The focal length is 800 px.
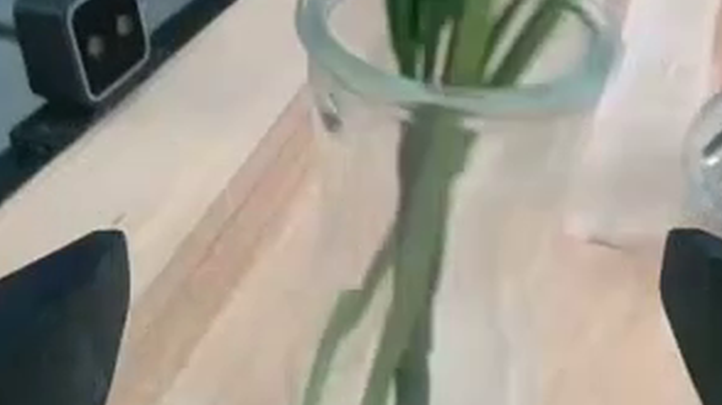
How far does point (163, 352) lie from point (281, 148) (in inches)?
4.04

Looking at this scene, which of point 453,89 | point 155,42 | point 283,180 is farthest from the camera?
point 155,42

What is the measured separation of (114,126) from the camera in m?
0.32

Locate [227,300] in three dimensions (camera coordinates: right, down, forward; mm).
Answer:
(-43, 31, 259)

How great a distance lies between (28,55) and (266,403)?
0.17m

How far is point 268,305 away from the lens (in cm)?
25.8

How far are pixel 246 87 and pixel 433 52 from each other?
9.66 inches

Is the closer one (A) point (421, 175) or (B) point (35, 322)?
(B) point (35, 322)

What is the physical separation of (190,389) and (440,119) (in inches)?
5.91

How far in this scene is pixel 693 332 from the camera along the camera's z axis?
0.10m

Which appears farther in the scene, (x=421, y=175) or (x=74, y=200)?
(x=74, y=200)

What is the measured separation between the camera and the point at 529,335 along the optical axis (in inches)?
10.03

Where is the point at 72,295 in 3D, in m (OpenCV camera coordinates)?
(-0.032, 0.010, 0.088)

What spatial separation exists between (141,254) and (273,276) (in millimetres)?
46

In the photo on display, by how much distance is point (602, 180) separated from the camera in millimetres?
310

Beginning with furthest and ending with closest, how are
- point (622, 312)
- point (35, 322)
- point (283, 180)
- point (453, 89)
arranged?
point (283, 180) > point (622, 312) > point (453, 89) > point (35, 322)

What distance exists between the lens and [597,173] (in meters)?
0.31

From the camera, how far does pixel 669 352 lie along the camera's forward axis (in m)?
0.25

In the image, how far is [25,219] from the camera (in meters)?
0.28

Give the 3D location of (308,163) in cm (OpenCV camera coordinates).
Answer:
(-2.1, -1.6, 31.1)

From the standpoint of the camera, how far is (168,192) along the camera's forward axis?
0.29 metres
